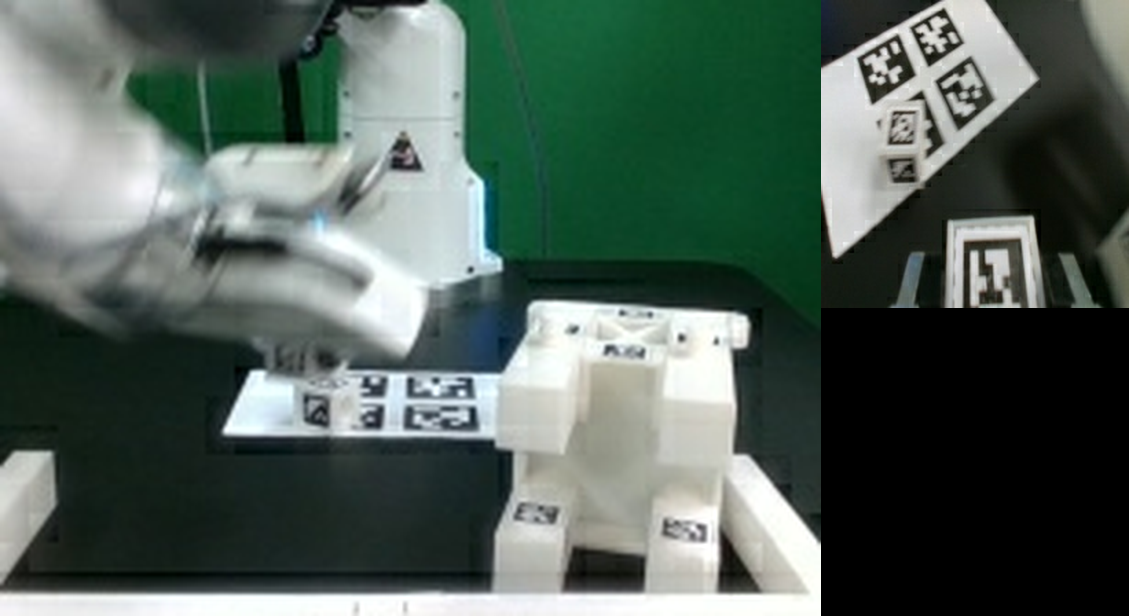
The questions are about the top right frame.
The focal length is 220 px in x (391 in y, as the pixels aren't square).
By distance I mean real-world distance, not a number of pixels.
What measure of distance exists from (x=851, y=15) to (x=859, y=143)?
0.384ft

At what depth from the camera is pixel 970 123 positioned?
215 mm

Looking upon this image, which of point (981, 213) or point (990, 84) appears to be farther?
point (990, 84)

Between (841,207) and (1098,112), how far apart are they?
250 millimetres

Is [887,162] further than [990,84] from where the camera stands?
No

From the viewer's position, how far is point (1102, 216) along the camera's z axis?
0.189 meters

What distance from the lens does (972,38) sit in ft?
0.856

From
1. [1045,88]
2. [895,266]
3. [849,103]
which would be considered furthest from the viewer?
[1045,88]

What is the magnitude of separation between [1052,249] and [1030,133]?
6.7cm

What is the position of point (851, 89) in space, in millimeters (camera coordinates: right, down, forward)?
(-127, -35, 221)

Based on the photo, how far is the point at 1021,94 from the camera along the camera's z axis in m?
0.233

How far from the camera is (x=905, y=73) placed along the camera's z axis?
23.3cm

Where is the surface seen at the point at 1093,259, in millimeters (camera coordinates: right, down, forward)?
(94, 49, 176)

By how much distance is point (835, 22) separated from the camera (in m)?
0.256

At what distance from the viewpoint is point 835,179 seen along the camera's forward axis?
7.28 inches

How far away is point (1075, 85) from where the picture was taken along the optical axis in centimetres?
24.3

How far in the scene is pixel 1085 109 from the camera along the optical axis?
23.1cm

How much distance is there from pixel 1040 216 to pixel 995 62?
4.46 inches

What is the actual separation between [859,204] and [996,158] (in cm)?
11.9

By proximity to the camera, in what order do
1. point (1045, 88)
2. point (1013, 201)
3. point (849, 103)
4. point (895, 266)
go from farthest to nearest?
point (1045, 88) > point (849, 103) > point (1013, 201) > point (895, 266)

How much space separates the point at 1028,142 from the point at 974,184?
0.060m

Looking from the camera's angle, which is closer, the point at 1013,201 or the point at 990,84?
the point at 1013,201

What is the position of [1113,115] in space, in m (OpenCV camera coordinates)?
(0.143, -0.021, 0.230)
